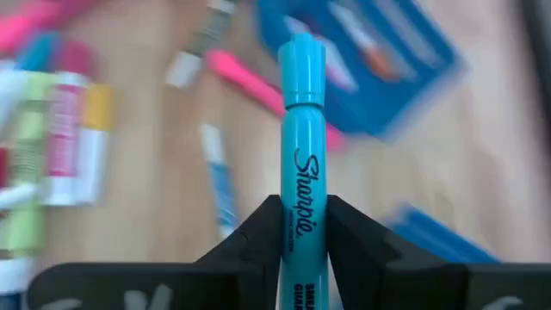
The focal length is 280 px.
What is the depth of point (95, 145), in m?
0.193
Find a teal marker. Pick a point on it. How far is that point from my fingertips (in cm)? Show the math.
Where the fingertips would meet: at (303, 204), depth ~ 10.9 cm
Teal marker: at (300, 137), depth ~ 9.3 cm
Forward = object depth - fingertip depth = 9.3 - 10.9 = -1.6 cm
Right of the fingertips ~ -0.2 cm
Down from the fingertips ~ -2.5 cm
Distance = sqrt(forward**2 + right**2 + down**2) = sqrt((-1.6)**2 + (-0.2)**2 + (-2.5)**2) = 3.0 cm
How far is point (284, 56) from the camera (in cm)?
9.9
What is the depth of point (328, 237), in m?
0.095
